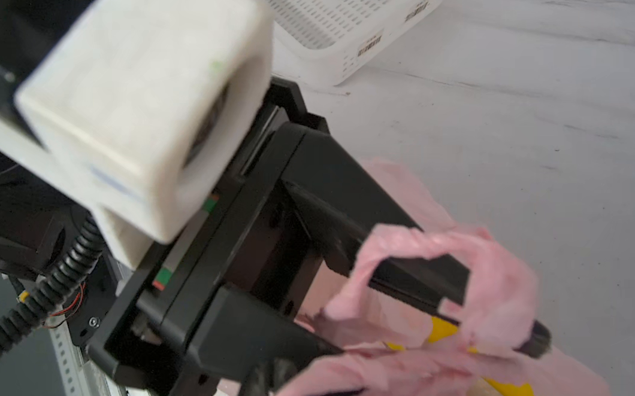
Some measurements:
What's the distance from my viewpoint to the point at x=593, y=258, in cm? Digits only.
41.2
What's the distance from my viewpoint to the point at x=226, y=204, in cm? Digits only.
11.5
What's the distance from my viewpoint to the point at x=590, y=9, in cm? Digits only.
51.2
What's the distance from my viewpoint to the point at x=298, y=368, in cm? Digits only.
10.6
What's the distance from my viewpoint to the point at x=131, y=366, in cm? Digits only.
10.9
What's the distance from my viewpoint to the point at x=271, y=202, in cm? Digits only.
11.6
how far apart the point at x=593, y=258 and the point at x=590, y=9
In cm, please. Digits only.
29.2
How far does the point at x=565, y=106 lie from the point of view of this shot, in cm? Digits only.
47.1
